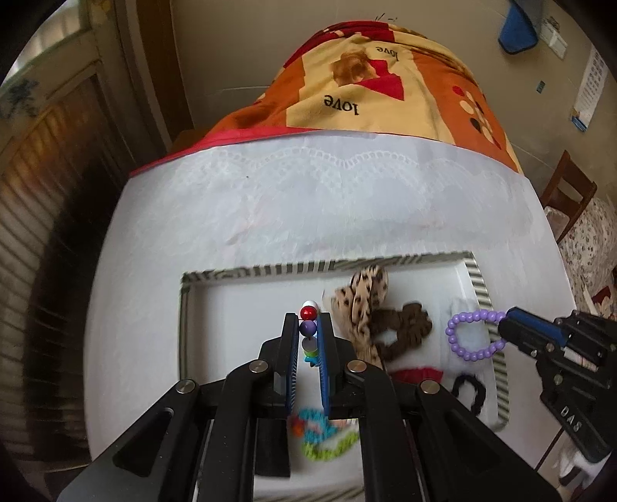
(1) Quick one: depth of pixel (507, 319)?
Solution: 124 millimeters
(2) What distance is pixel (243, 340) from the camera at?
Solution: 214 millimeters
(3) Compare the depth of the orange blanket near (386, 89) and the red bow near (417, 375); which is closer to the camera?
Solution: the red bow
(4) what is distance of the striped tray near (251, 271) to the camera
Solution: 218 millimeters
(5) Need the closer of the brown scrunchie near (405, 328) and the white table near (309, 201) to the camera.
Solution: the brown scrunchie
